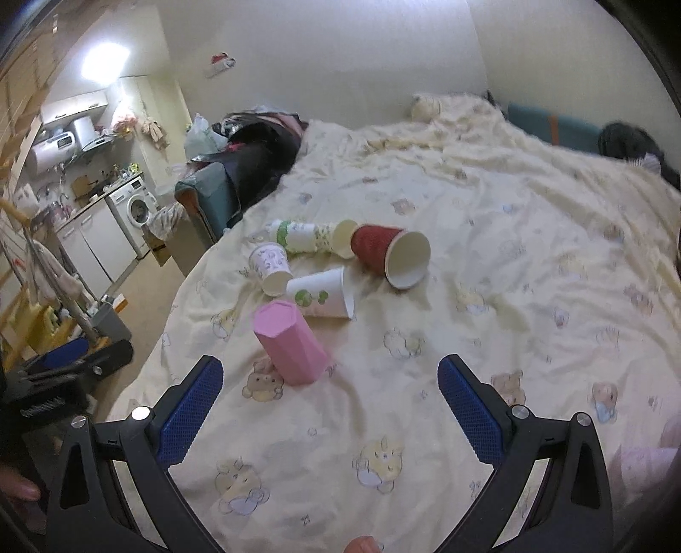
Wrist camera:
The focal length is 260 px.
1. Would a camera move just long enough to touch the pink cup seen at [299, 357] be too short to touch the patterned white cup seen at [268, 262]?
yes
2. Towing the pink cup seen at [299, 357] and the patterned white cup seen at [268, 262] away from the lens together, is the patterned white cup seen at [268, 262] the trailing one?
no
